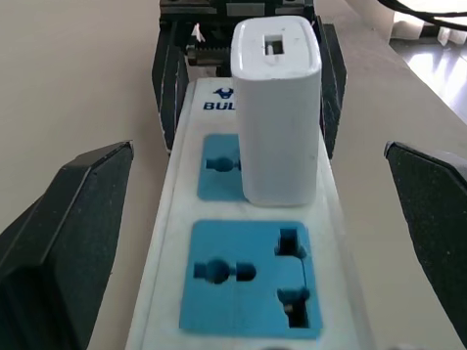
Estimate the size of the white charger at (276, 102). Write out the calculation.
Physical size ≈ 6.1 cm
Opposite edges: (276, 17), (276, 205)
Apparent size = 205 − 17 = 188 px
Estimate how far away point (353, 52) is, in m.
0.304
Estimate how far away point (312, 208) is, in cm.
12.2
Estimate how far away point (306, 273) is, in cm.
10.3
